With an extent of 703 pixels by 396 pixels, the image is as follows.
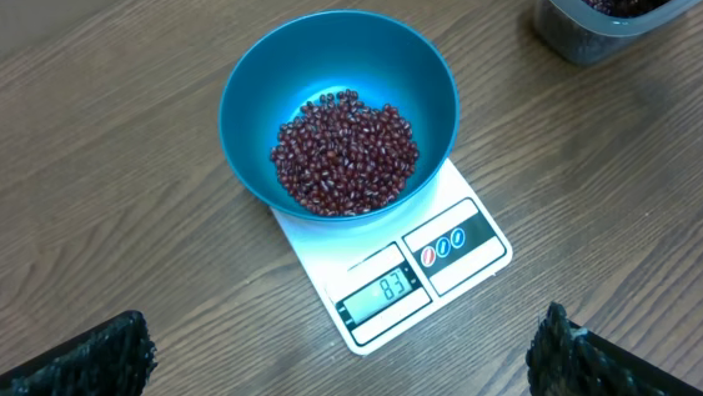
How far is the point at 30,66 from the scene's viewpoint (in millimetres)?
440

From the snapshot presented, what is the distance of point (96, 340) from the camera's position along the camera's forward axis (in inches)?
3.03

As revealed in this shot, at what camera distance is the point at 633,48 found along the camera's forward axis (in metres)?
0.402

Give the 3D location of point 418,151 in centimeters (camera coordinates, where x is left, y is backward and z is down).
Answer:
(-5.4, -32.8, -3.7)

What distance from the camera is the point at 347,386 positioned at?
0.313 meters

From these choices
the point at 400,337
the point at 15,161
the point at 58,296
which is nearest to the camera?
the point at 400,337

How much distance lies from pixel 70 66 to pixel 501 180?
0.466 m

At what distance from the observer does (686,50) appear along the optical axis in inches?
15.66

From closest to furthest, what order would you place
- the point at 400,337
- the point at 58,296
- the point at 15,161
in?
the point at 400,337 → the point at 58,296 → the point at 15,161

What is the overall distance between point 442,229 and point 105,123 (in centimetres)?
35.0

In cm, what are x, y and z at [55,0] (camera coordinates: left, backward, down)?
(35.2, -47.1, -23.5)

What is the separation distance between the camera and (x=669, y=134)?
1.211ft

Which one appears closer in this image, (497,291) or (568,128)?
(497,291)

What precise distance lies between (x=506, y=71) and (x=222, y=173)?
0.966ft

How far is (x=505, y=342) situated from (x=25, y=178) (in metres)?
0.466

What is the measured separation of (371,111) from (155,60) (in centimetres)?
25.9

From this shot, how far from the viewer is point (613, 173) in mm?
360

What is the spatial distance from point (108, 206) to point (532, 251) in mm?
383

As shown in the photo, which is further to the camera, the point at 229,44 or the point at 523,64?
the point at 229,44

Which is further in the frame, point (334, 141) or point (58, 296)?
point (58, 296)

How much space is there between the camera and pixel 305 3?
448 mm

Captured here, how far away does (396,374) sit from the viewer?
0.315 m

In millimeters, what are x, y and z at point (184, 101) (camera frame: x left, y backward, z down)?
(171, -412, -99)
